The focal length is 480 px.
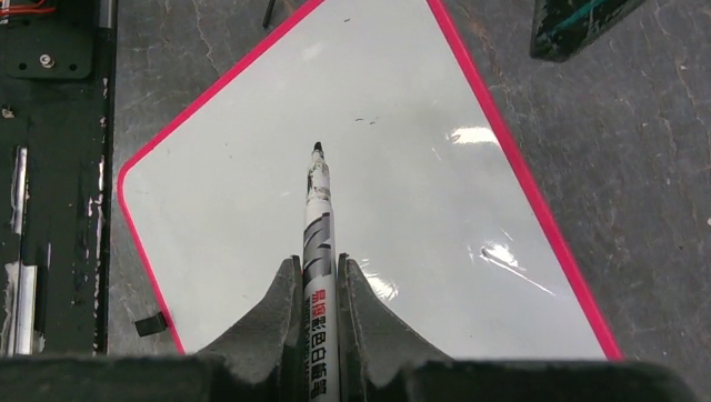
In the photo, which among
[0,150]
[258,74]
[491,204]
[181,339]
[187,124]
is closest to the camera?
[491,204]

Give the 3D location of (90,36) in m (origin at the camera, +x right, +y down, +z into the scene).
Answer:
(-0.227, -0.141, 0.401)

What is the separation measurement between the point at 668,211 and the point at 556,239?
328 mm

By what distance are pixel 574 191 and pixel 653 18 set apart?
8.34 inches

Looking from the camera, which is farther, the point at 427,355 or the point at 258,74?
the point at 258,74

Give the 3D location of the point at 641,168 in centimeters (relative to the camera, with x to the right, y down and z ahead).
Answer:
(27.4, -3.1, 47.6)

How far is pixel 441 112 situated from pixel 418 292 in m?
0.093

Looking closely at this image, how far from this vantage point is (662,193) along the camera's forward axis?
0.475m

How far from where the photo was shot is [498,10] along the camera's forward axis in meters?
0.483

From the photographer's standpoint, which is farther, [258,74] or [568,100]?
[568,100]

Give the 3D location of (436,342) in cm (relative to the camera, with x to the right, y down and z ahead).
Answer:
(4.2, 7.4, 25.2)

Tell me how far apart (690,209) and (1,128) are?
0.625m

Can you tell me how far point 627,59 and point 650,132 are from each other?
78mm

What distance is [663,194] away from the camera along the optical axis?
47.5 cm

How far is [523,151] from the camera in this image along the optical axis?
1.506 feet

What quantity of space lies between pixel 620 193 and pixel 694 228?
81mm

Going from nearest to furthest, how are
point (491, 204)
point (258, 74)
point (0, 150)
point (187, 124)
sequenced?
point (491, 204)
point (258, 74)
point (187, 124)
point (0, 150)

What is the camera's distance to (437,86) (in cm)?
23.8

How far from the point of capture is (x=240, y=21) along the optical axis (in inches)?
17.19

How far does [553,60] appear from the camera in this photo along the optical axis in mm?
162

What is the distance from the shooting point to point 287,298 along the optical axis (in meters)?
0.105

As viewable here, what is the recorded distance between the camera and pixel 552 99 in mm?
475
